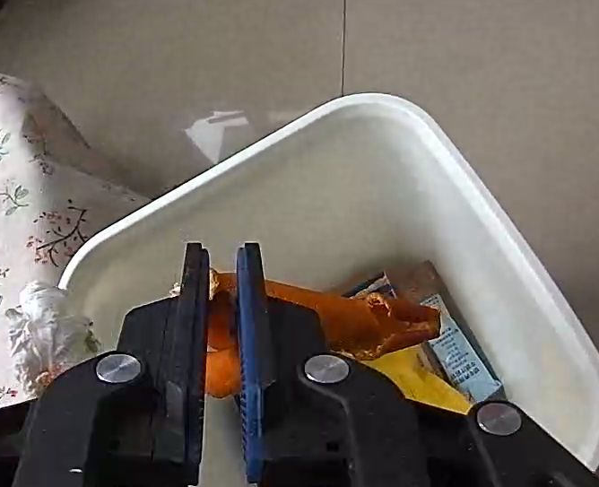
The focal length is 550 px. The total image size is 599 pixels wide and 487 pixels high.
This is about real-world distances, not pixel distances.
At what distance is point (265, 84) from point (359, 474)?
2.066 feet

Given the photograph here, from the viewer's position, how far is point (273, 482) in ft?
0.24

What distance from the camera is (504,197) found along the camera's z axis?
0.52 metres

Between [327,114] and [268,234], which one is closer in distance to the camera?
[327,114]

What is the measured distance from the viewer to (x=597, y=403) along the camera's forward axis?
0.20 meters

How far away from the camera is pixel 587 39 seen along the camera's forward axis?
0.54 meters

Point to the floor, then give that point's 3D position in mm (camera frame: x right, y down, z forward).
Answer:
(585,7), at (350, -255, 549)

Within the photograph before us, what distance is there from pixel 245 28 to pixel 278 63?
0.09 meters

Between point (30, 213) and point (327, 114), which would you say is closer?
point (327, 114)

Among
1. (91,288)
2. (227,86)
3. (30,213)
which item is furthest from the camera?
(227,86)

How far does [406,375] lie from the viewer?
377 mm

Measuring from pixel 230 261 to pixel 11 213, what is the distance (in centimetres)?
14.9

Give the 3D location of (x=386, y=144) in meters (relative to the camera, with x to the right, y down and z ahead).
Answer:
(0.047, -0.052, 0.291)

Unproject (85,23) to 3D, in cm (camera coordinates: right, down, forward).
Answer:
(-35.2, -35.6, 81.1)

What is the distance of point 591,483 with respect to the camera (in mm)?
63

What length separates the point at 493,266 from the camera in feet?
0.84

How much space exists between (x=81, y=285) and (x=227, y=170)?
0.347 ft

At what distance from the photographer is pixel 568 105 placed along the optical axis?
0.52 meters
